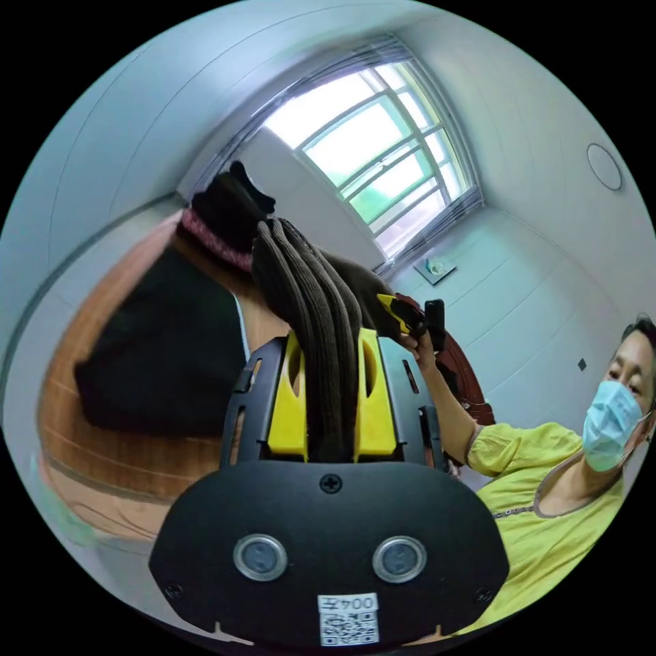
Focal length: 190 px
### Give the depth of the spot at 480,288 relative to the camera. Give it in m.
Approximately 1.892 m.

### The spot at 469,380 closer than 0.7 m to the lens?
no

